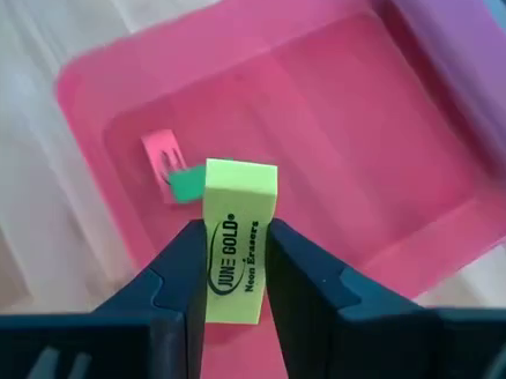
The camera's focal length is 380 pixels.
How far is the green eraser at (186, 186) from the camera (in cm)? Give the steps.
True size ≈ 2.1 cm
Opposite edges: (186, 169), (186, 202)
Size in the image = 202 − 169 = 33 px
Depth = focal length × true size ÷ size in the image = 380 × 2.1 ÷ 33 = 24.2 cm
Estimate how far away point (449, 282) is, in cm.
25.7
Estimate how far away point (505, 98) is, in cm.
24.3
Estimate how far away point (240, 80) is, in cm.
27.7
